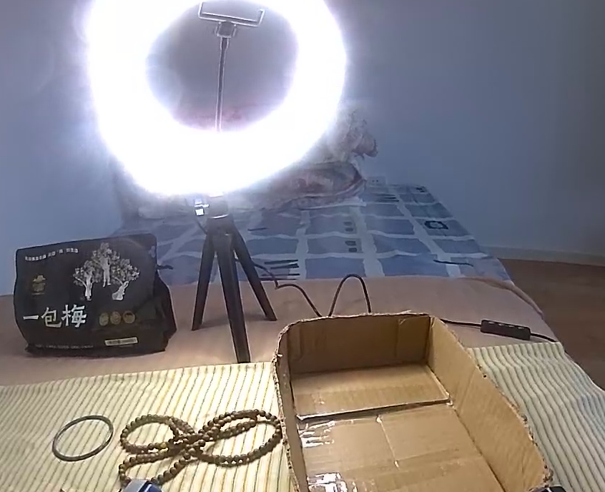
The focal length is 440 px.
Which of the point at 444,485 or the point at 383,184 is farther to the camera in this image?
the point at 383,184

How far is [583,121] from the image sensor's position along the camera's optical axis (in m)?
1.612

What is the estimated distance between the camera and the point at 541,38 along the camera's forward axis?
153.0 centimetres

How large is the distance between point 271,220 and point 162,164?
0.729 metres

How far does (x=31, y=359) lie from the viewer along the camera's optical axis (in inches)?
21.21

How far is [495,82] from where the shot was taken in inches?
64.09

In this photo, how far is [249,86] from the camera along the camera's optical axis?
0.474m

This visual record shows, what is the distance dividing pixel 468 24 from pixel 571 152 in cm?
70.6

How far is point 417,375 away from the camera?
44.4cm

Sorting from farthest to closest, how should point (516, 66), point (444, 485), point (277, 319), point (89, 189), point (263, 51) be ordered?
point (516, 66)
point (89, 189)
point (277, 319)
point (263, 51)
point (444, 485)

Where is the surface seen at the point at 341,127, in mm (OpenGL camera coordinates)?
(104, 343, -1233)

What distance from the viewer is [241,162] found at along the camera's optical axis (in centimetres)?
49.6

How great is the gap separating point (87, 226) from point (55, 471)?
0.927 metres

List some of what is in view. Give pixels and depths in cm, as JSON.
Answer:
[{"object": "empty cardboard box", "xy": [404, 431], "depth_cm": 36.5}]

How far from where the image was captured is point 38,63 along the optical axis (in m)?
0.869

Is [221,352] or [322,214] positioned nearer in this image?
[221,352]

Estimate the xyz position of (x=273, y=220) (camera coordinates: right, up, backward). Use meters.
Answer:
(-0.079, 0.071, -1.205)

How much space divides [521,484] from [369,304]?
38.9 centimetres
